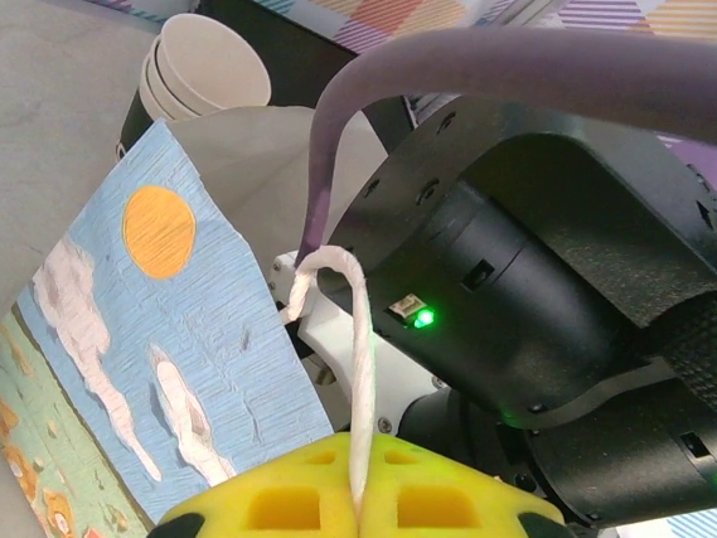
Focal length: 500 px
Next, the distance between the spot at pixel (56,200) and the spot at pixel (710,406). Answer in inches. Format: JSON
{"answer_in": 17}
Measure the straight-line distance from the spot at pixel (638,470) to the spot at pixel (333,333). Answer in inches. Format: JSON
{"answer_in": 4}
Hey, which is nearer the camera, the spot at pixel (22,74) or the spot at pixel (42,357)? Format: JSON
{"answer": "spot at pixel (42,357)"}
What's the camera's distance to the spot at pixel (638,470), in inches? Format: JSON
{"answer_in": 5}
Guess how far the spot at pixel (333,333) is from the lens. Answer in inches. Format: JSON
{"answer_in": 7}
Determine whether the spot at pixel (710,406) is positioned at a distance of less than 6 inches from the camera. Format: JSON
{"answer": true}
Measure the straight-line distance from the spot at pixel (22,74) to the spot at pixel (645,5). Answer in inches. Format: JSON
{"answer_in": 29}
